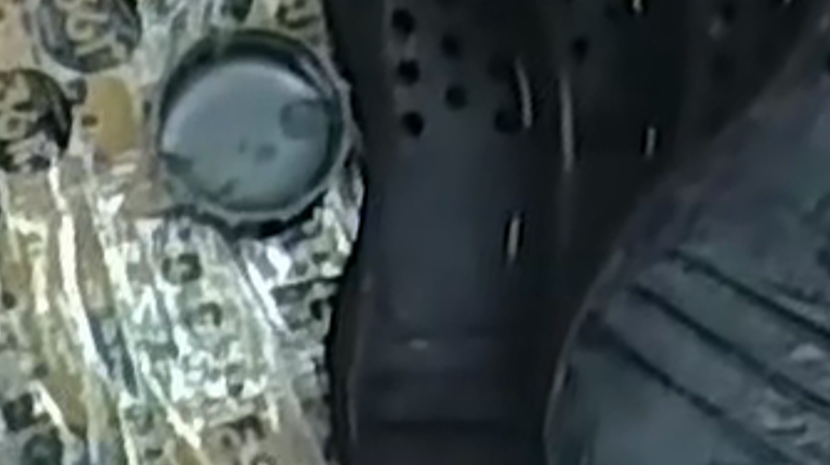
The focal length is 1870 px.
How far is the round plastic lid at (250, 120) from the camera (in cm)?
58.3
